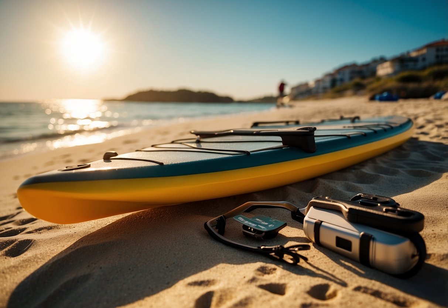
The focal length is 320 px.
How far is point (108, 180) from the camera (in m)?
1.144
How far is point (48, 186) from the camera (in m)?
1.099
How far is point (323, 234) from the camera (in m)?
1.031
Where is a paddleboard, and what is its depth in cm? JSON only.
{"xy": [208, 167], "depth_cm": 129.4}
